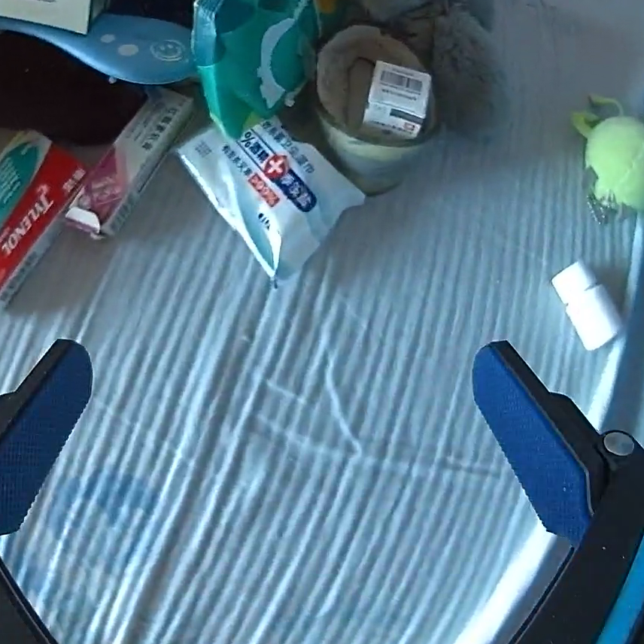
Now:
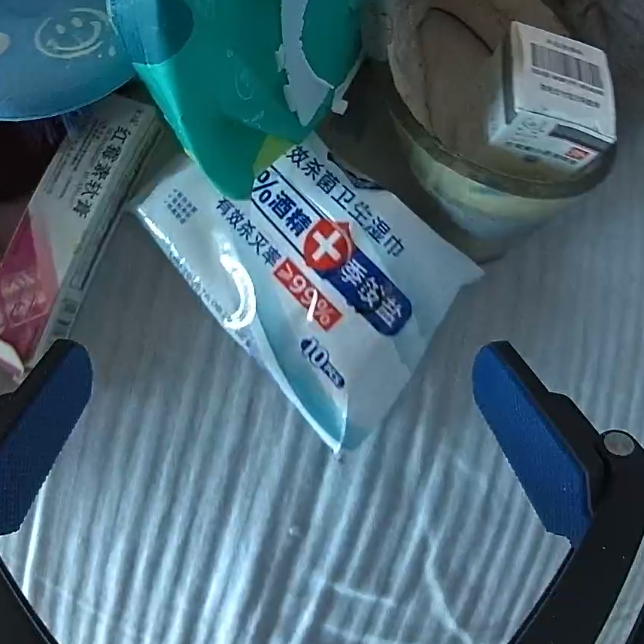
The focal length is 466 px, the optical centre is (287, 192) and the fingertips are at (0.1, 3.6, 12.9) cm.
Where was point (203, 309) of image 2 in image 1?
[208, 202]
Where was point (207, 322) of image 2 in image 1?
[210, 208]
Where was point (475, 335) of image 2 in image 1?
[359, 236]
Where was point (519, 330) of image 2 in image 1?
[386, 239]
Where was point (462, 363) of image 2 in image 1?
[351, 249]
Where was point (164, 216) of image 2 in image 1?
[193, 154]
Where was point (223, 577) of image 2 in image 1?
[197, 371]
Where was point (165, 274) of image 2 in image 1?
[189, 185]
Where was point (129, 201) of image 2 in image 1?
[173, 147]
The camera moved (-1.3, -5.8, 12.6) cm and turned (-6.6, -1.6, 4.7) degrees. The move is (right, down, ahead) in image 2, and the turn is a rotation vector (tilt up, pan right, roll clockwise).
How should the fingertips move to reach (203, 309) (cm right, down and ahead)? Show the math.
In image 1: (208, 202)
Lens distortion: small
With the camera's turn undone = (208, 202) rotated by (6.6, 1.6, -4.7) degrees = (220, 154)
Parallax in y = 154 - 309 = -155 px
Pixels from centre = 154 - 192 = -38 px
Depth = (focal length × move down - pixels from centre × move ahead) / parallax = (466 × (-5.8) - (-38) × 12.6) / (-155) = (-2702.8 - (-478.8)) / (-155) = -2224 / (-155) = 14.3 cm
Right of the camera ≈ -2.7 cm
Down from the camera ≈ 3.7 cm
From the fingertips = (right, down, depth) - fingertips = (-2.7, 3.7, 14.3) - (0.1, 3.6, 12.9) = (-2.8, 0.1, 1.4) cm
Between the fingers? maybe
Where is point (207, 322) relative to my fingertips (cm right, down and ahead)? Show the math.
In image 1: (210, 208)
Lens distortion: small
With the camera's turn undone = (210, 208) rotated by (6.6, 1.6, -4.7) degrees = (223, 160)
Parallax in y = 160 - 322 = -162 px
Pixels from centre = 160 - 192 = -32 px
Depth = (focal length × move down - pixels from centre × move ahead) / parallax = (466 × (-5.8) - (-32) × 12.6) / (-162) = (-2702.8 - (-403.2)) / (-162) = -2299.6 / (-162) = 14.2 cm
Right of the camera ≈ -2.6 cm
Down from the camera ≈ 4.1 cm
From the fingertips = (right, down, depth) - fingertips = (-2.6, 4.1, 14.2) - (0.1, 3.6, 12.9) = (-2.7, 0.5, 1.3) cm
Between the fingers? maybe
